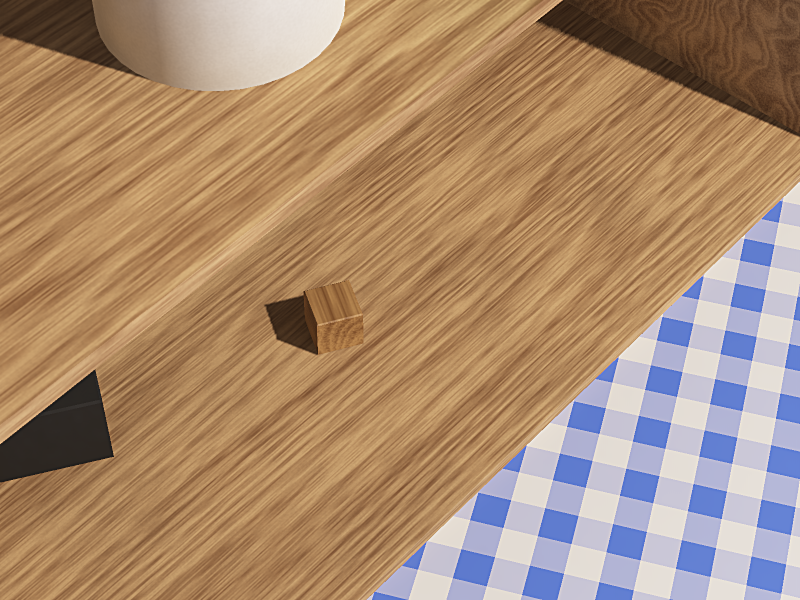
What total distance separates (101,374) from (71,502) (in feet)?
0.18

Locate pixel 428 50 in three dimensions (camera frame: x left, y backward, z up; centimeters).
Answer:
(-0.7, -45.6, 6.4)

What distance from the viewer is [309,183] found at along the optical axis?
0.43 m

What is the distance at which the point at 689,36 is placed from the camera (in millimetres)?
745

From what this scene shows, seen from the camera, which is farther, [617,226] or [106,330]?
[617,226]

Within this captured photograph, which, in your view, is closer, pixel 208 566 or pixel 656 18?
pixel 208 566

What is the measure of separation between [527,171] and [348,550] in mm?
191

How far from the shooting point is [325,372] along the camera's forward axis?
0.65 metres

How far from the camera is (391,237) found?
697 millimetres

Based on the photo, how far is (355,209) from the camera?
70.6cm

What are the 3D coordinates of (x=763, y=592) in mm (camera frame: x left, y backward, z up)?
(-122, -603, -98)

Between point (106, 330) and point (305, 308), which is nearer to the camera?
point (106, 330)

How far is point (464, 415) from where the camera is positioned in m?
0.64

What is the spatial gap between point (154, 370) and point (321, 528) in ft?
0.30

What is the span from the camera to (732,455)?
2.094 ft

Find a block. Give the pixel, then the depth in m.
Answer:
(333,317), 0.648 m

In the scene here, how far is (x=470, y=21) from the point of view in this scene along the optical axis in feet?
1.52

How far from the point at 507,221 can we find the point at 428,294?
1.92 inches
